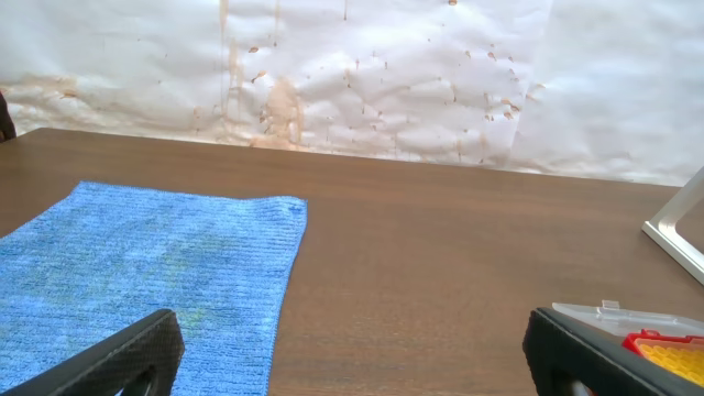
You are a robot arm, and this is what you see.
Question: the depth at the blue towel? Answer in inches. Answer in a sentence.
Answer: The depth of the blue towel is 13.6 in.

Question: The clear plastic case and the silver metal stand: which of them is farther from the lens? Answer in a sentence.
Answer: Between the clear plastic case and the silver metal stand, the more distant from the lens is the silver metal stand.

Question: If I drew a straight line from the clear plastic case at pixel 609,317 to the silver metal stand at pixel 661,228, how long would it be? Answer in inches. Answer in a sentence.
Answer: The clear plastic case at pixel 609,317 and the silver metal stand at pixel 661,228 sit about 8.5 in from each other.

